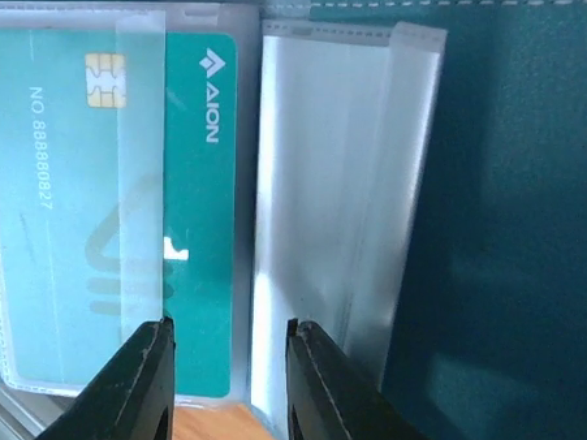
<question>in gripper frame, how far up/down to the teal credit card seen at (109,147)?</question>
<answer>up 2.9 cm</answer>
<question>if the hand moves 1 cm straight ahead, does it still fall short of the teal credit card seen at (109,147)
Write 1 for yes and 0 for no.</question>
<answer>1</answer>
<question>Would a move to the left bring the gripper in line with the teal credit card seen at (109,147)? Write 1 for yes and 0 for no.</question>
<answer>1</answer>
